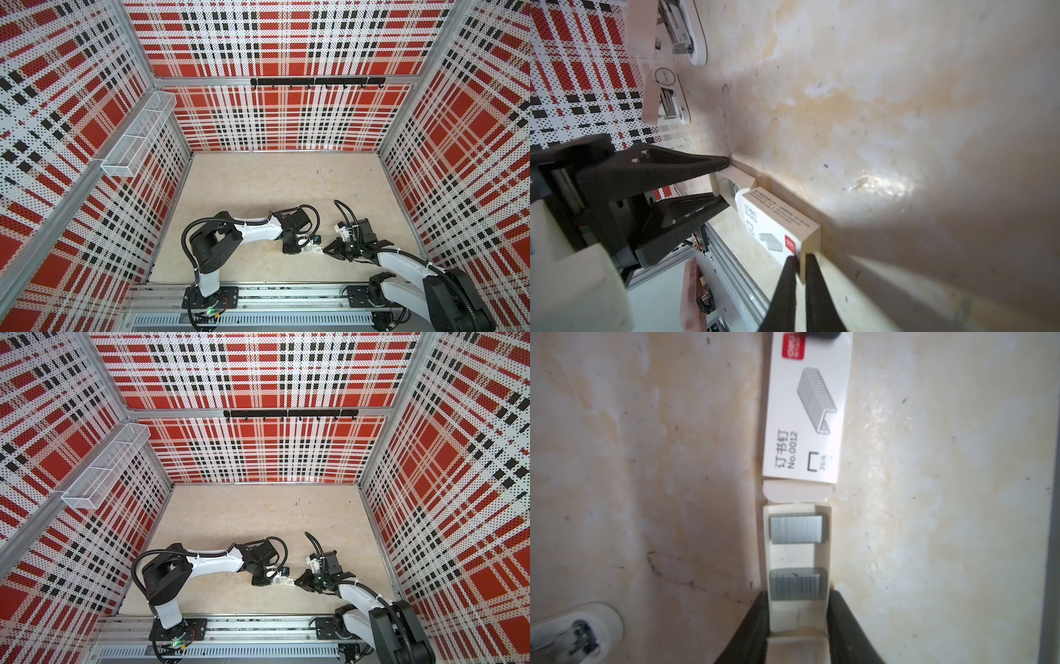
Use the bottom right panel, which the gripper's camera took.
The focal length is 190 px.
[request] The staples near 797,529 length? (Unit: m) Return JSON.
[reply] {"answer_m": 0.024}
[request] I'd like to know the width of the staples near 797,529. (Unit: m) Return JSON.
[reply] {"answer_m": 0.012}
[request] how far between the staples near 797,529 and the white cardboard tray near 797,556
(Unit: m) Return JSON.
[reply] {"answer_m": 0.014}
